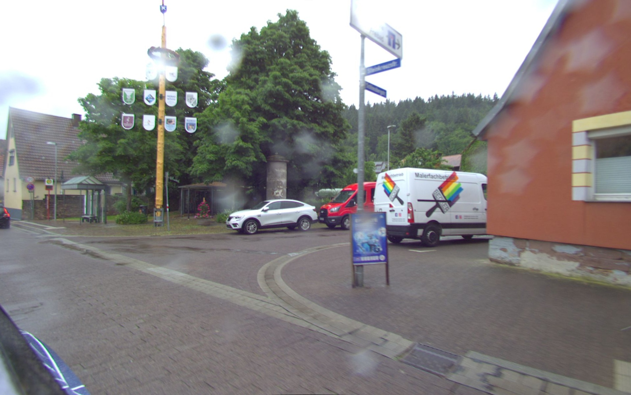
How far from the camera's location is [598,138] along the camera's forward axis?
5699 millimetres

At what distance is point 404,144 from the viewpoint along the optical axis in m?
74.5

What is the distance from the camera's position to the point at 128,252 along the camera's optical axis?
9760mm

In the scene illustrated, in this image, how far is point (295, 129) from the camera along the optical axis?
21703 millimetres

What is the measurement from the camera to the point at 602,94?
5492 mm

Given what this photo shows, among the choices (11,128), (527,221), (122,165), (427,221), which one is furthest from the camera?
(11,128)

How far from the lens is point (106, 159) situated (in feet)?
61.1

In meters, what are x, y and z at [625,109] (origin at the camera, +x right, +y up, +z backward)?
(5.04, 1.35, -5.24)

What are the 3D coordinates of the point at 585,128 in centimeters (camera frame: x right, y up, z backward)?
(479, 115, -571)

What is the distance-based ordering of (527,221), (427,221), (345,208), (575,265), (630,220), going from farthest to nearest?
(345,208), (427,221), (527,221), (575,265), (630,220)

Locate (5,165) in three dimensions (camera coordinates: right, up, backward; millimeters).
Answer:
(-31832, 3146, -34202)

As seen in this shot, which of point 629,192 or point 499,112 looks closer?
point 629,192

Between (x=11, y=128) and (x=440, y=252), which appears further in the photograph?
(x=11, y=128)

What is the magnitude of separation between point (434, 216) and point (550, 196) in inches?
167

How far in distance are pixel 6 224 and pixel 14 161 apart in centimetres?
1411

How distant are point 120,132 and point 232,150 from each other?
22.6 ft

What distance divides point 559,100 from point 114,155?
2074cm

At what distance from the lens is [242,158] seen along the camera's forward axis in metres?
18.8

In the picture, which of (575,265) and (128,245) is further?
(128,245)

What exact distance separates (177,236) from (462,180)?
1159cm

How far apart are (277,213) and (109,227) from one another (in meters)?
10.3

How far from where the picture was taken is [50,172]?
31139mm

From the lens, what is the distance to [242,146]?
746 inches
